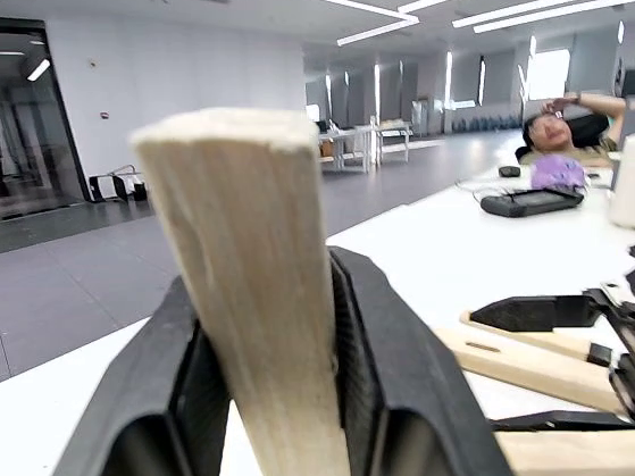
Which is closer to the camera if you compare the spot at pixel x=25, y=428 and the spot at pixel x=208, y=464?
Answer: the spot at pixel x=208, y=464
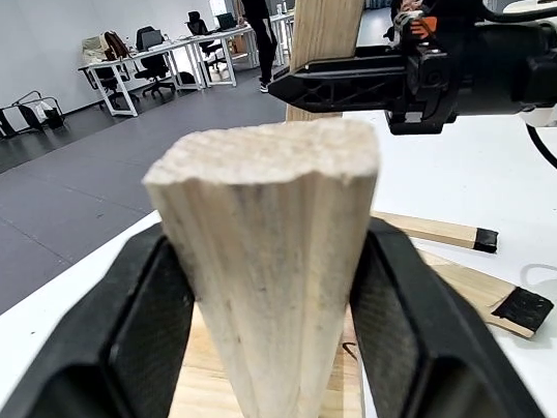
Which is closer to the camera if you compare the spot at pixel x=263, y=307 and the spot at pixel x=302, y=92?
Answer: the spot at pixel x=263, y=307
